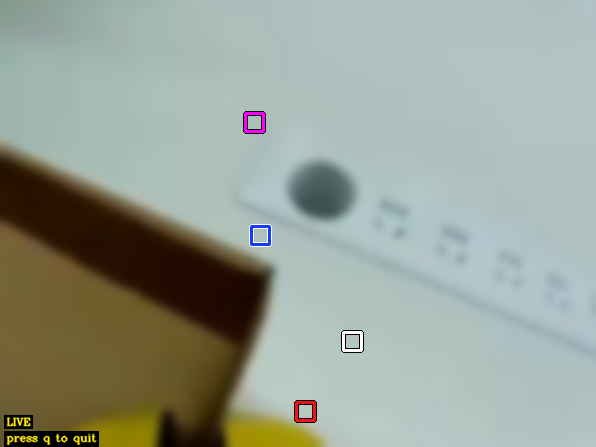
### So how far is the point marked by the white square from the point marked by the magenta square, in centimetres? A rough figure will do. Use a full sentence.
In the real scene, the point marked by the white square and the point marked by the magenta square are separated by 15 cm, point to point.

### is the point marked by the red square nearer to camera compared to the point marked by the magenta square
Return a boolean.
True

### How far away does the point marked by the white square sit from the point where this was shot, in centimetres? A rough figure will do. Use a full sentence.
From the viewpoint of this photo, the point marked by the white square is 22 cm away.

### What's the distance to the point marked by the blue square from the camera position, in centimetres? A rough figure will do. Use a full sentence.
By my estimate, the point marked by the blue square is 24 cm from the camera.

